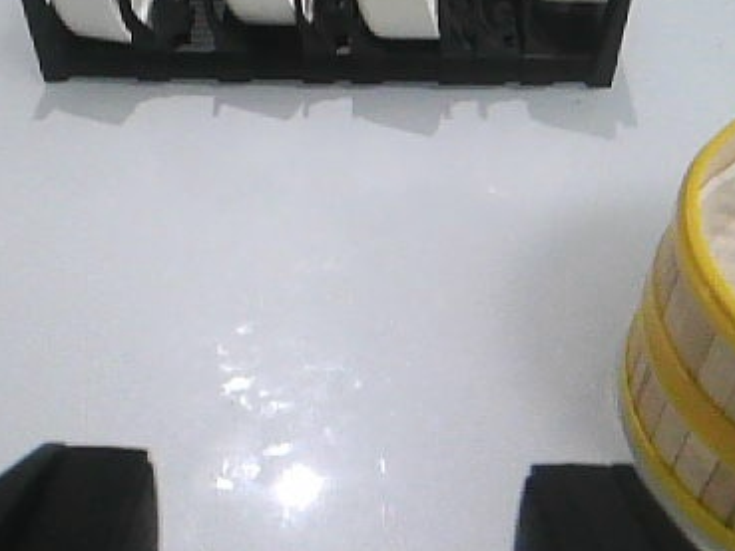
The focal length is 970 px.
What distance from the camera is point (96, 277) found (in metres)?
0.570

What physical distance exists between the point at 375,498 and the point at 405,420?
4.8cm

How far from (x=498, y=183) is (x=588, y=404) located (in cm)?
17.2

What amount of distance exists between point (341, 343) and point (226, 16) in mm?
284

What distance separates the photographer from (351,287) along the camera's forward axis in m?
0.566

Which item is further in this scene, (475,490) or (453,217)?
(453,217)

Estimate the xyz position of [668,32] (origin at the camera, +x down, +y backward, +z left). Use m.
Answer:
(-0.180, -0.736, -0.222)

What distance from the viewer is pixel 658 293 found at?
1.486ft

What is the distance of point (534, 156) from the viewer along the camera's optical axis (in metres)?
0.644

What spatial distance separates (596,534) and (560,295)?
1.553ft

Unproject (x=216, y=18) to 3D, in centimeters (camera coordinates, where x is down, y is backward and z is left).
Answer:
(-18.3, -69.8, 10.8)

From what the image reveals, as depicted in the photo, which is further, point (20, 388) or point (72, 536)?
point (20, 388)

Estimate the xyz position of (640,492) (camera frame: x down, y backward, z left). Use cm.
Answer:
(2.3, -10.4, -2.9)

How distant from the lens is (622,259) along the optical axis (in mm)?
581

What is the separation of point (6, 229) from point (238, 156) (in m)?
0.152

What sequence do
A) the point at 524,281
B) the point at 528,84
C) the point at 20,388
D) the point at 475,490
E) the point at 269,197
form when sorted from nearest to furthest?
the point at 475,490, the point at 20,388, the point at 524,281, the point at 269,197, the point at 528,84

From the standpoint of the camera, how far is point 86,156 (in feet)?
2.105

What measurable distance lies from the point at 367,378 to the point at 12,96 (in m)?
0.347

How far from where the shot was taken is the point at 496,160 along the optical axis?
2.101ft

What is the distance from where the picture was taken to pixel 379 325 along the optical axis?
547mm

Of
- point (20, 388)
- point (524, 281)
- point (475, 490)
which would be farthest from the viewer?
point (524, 281)

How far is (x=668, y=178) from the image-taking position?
62.9 cm

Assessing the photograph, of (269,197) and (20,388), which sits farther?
(269,197)
